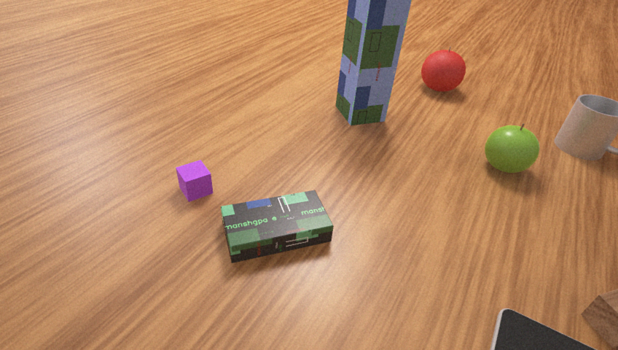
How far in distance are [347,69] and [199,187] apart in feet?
1.009

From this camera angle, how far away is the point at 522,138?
521 mm

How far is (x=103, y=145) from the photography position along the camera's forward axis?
1.800 ft

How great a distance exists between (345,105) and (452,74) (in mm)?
229

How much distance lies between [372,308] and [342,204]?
14.7cm

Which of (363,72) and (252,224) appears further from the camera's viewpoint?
(363,72)

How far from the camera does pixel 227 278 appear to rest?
387 mm

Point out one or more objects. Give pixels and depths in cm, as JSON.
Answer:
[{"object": "cube", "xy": [194, 180], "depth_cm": 45.6}, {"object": "box", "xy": [275, 225], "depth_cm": 41.2}]

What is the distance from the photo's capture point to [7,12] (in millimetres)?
952

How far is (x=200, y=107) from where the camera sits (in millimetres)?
651

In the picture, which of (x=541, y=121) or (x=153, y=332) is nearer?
(x=153, y=332)

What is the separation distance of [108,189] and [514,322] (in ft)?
1.568

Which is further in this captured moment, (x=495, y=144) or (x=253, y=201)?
(x=495, y=144)

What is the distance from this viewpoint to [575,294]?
40.1 cm

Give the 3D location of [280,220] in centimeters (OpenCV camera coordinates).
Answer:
(-3.1, 5.0, 41.8)

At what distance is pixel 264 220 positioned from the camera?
1.366 feet

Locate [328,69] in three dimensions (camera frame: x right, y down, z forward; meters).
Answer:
(0.041, -0.225, 0.811)

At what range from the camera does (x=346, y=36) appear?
23.59 inches
